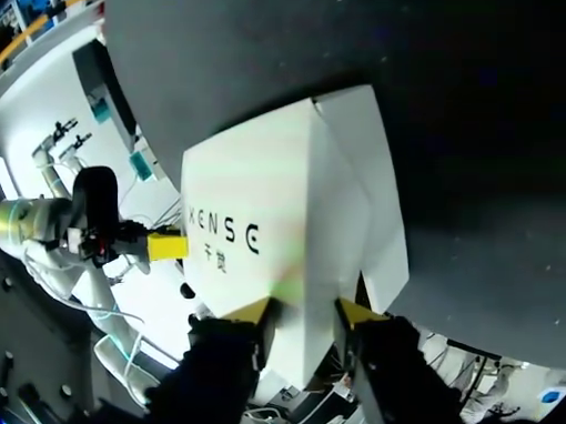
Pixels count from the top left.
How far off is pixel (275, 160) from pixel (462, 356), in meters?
2.172 m.
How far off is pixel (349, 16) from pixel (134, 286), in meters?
3.394 m.
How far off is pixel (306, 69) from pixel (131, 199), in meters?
3.135 m.
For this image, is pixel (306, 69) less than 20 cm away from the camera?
Yes.
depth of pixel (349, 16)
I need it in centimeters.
7.3 cm.
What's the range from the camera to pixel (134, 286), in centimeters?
255.9 cm.
